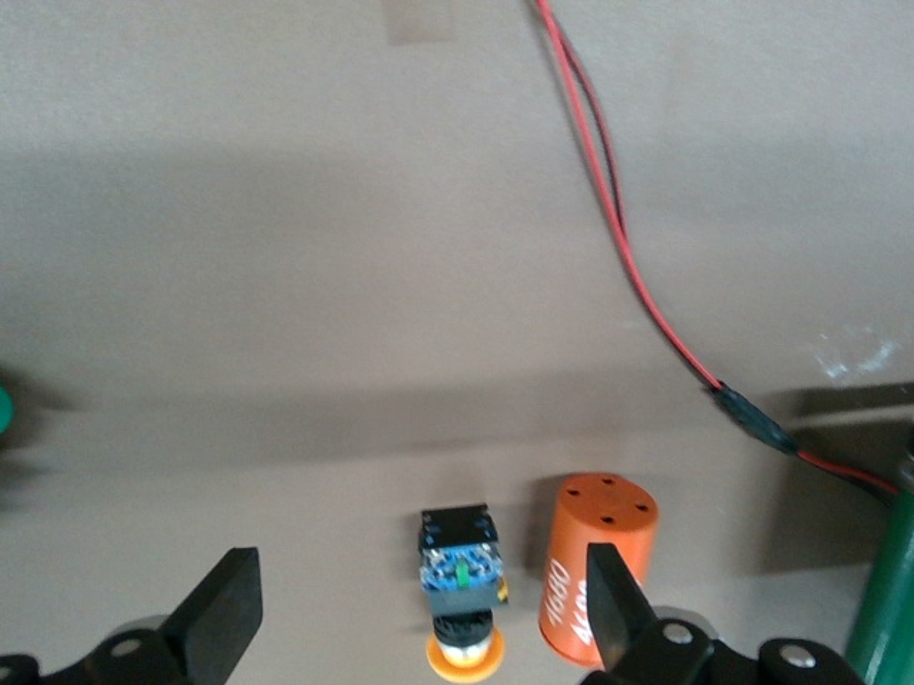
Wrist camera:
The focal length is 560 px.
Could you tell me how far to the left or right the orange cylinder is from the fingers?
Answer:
72 mm right
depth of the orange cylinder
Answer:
roughly 243 mm
